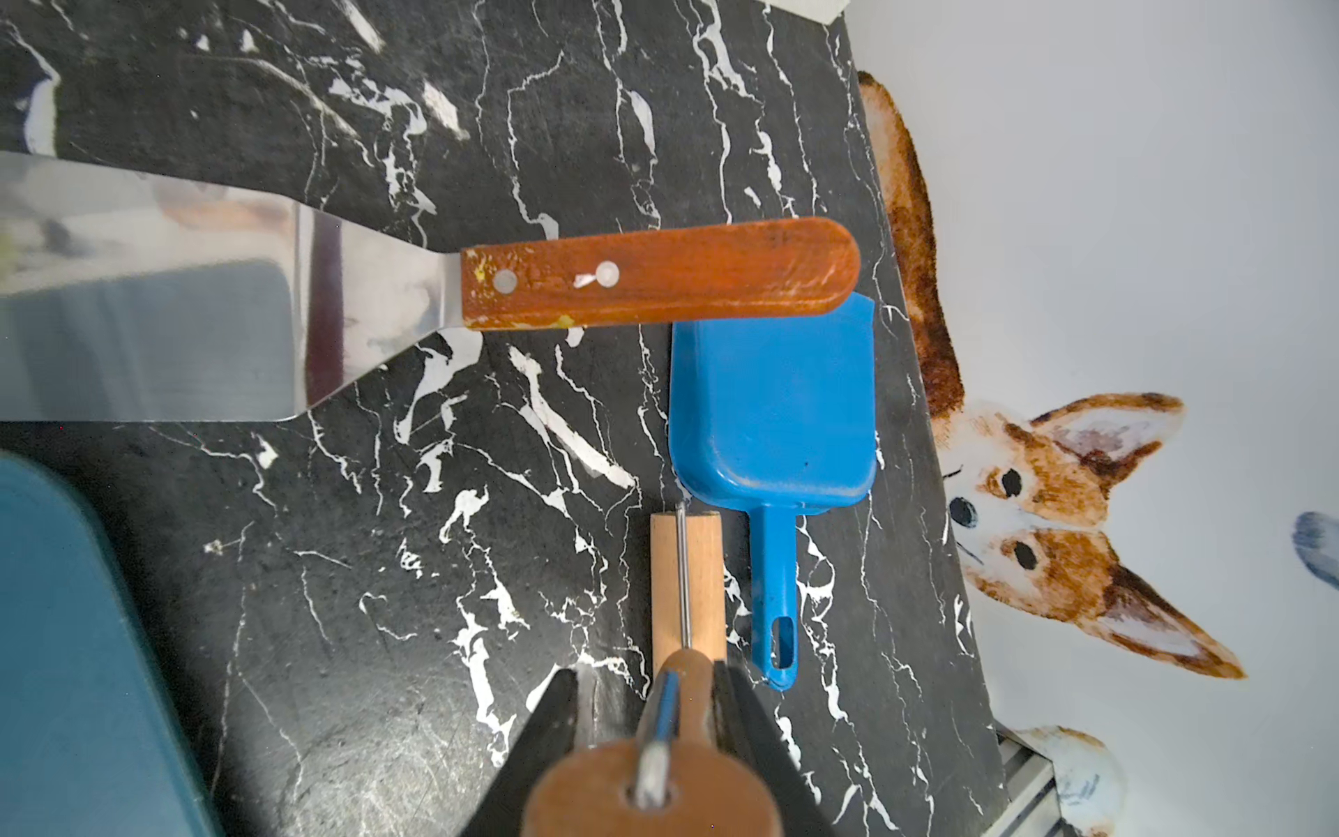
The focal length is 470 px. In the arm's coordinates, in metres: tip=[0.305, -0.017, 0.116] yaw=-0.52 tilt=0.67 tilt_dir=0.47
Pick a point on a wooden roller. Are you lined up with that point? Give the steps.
Wooden roller: pixel (702, 579)
Spot straight below the gripper: (550, 576)
Offset right in the picture ~ 0.055 m
Offset up in the picture ~ 0.000 m
Picture right, in the arm's axes = (cos(yaw), sin(yaw)) = (cos(-0.52), sin(-0.52)) = (0.868, -0.497)
Picture up, in the arm's axes = (-sin(yaw), cos(yaw)) = (0.497, 0.868)
Move = offset right * picture right + offset up * picture up = 0.055 * (0.868, -0.497) + 0.000 * (0.497, 0.868) = (0.048, -0.027) m
Target = tip + move = (0.305, -0.017) + (0.048, -0.027) = (0.353, -0.044) m
Distance to move = sqrt(0.048**2 + (-0.027)**2) = 0.055 m
Lined up (within 0.02 m)? 0.055 >= 0.02, so no
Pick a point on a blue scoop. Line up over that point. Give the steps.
Blue scoop: pixel (771, 405)
Spot straight below the gripper: (550, 576)
Offset right in the picture ~ 0.096 m
Offset up in the picture ~ 0.069 m
Picture right, in the arm's axes = (cos(yaw), sin(yaw)) = (cos(-0.52), sin(-0.52)) = (0.868, -0.497)
Picture up, in the arm's axes = (-sin(yaw), cos(yaw)) = (0.497, 0.868)
Move = offset right * picture right + offset up * picture up = 0.096 * (0.868, -0.497) + 0.069 * (0.497, 0.868) = (0.118, 0.012) m
Target = tip + move = (0.305, -0.017) + (0.118, 0.012) = (0.423, -0.005) m
Distance to move = sqrt(0.118**2 + 0.012**2) = 0.119 m
Lined up already (within 0.02 m)? 0.119 >= 0.02, so no
